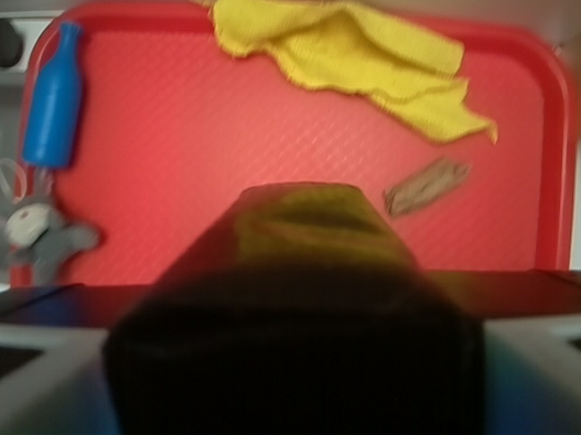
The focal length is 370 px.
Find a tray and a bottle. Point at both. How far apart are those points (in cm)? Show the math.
Tray: at (187, 126), depth ≈ 26.9 cm
Bottle: at (53, 118), depth ≈ 25.1 cm
Difference across the image ≈ 9.3 cm
Depth difference = 26.9 − 25.1 = 1.8 cm
Total distance = √(difference across the image² + depth difference²) = √(9.3² + 1.8²) = 9.5 cm
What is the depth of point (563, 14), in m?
0.229
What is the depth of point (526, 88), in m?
0.266
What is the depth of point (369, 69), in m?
0.256
